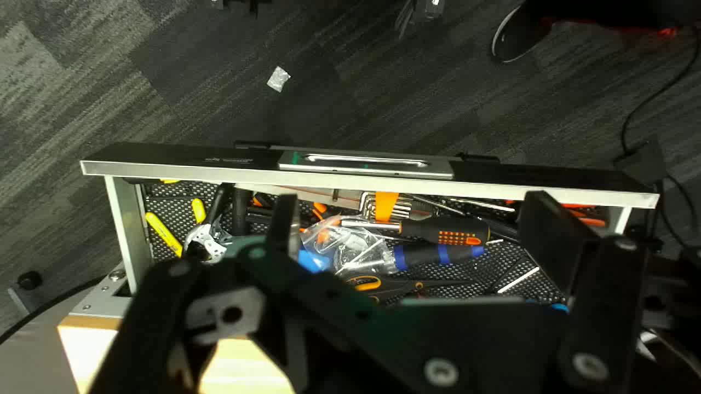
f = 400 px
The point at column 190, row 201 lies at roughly 54 centimetres from the camera.
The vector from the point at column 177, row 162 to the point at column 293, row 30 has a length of 84 centimetres.
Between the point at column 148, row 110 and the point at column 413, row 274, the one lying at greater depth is the point at column 148, row 110.
